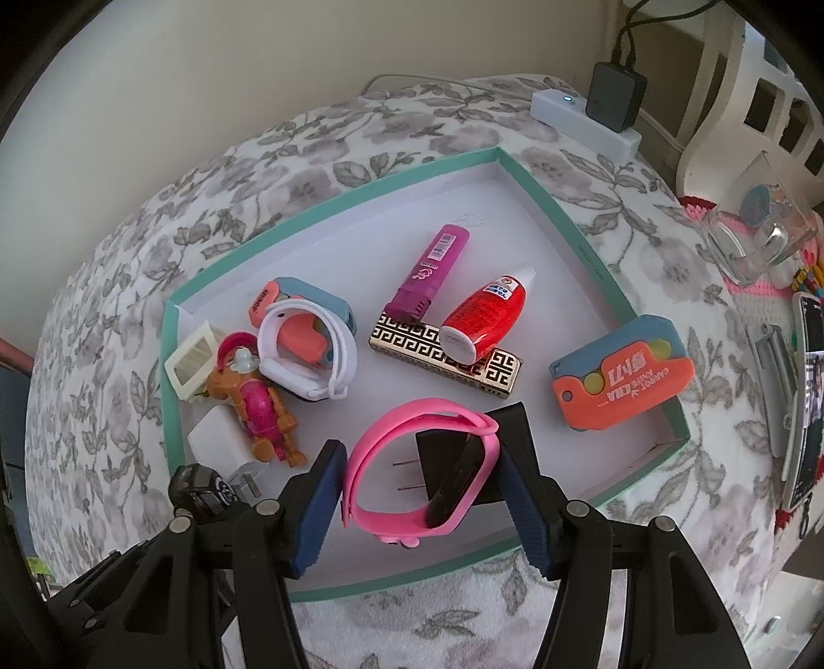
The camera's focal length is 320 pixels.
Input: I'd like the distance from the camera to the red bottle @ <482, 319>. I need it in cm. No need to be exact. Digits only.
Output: 14
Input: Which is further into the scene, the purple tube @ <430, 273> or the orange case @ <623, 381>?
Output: purple tube
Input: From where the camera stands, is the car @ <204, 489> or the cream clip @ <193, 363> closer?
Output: car
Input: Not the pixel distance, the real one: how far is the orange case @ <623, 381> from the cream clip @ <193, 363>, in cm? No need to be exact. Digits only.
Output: 25
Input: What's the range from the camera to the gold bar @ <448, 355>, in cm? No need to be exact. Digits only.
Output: 15
